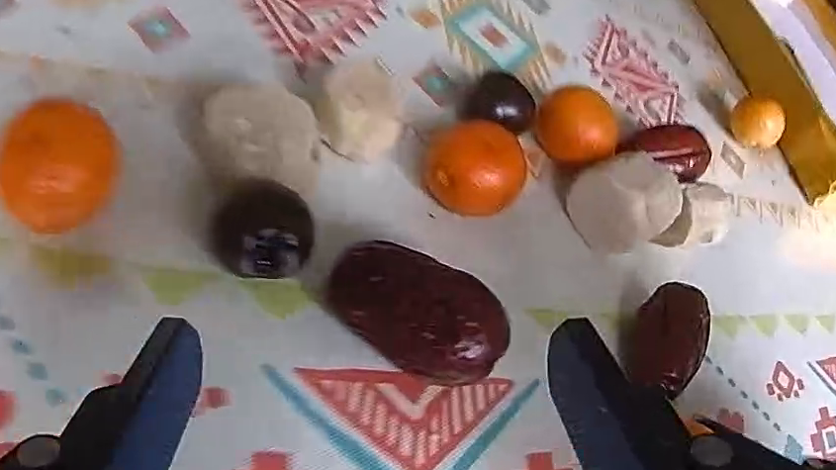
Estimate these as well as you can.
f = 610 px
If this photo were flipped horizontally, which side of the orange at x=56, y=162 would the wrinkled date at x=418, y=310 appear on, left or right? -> left
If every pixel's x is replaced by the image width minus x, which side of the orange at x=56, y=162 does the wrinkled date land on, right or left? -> left
